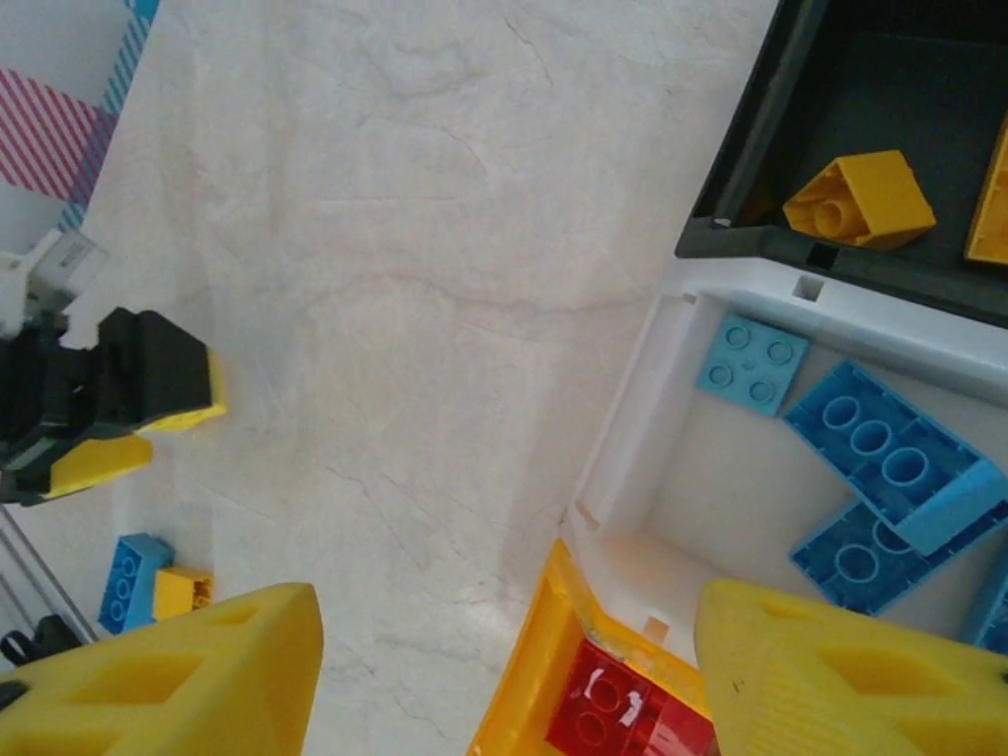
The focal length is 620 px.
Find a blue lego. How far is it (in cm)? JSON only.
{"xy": [753, 358], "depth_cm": 23.3}
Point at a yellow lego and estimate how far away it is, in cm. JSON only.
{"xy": [183, 589], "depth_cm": 39.4}
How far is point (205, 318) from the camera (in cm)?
42.6
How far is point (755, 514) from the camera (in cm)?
24.8
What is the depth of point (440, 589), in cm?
32.0
